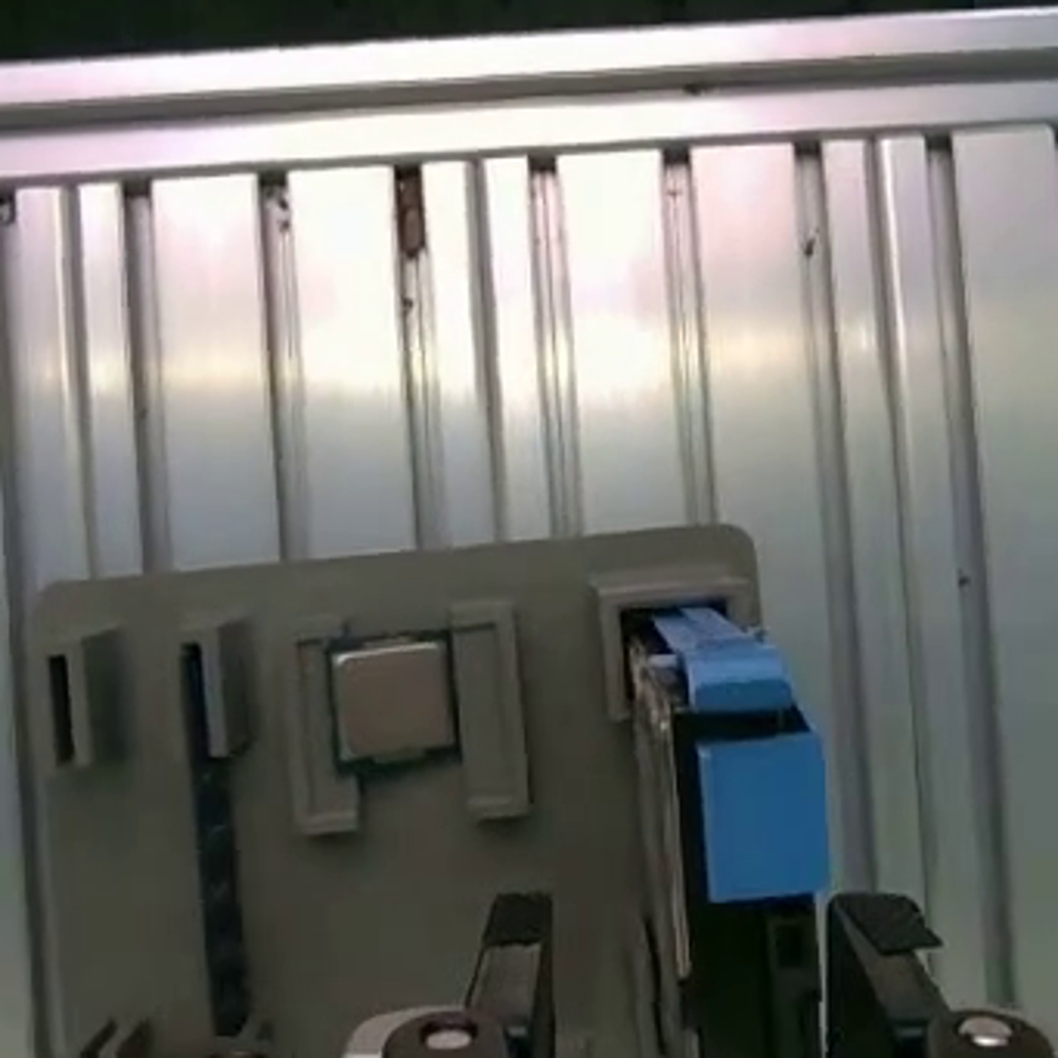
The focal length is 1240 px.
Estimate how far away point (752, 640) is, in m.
0.221
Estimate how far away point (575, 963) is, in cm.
35.1
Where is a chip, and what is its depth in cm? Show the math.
Location: (389, 705)
Edges: (388, 641), (398, 761)
Size in pixels = √((398 − 388)² + (761 − 641)²) = 120 px
Physical size ≈ 3.4 cm
Depth = focal length × physical size ÷ size in pixels = 1240 × 3.4 ÷ 120 = 35.1 cm
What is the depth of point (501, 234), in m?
0.366
